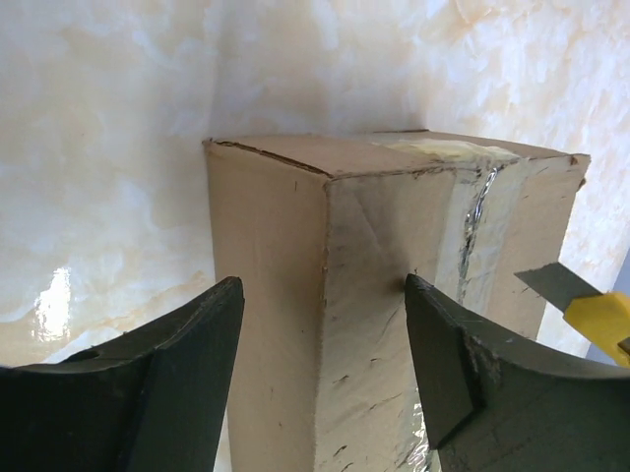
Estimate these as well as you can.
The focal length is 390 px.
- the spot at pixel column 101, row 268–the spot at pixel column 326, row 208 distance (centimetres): 12.7
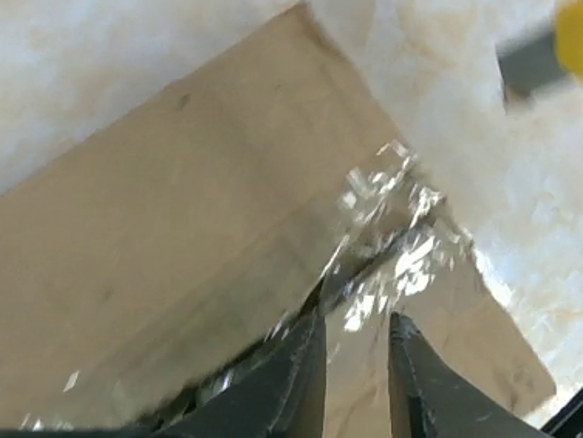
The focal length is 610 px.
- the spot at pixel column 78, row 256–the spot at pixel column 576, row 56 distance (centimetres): 14.7
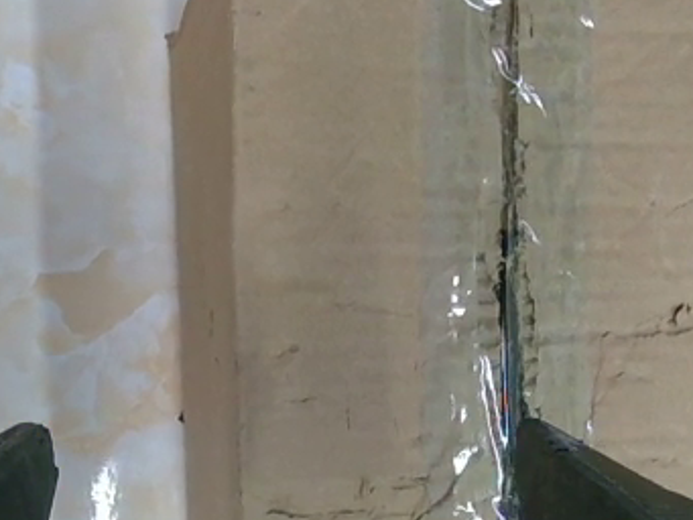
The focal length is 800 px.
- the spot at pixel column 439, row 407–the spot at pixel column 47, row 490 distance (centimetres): 11.8
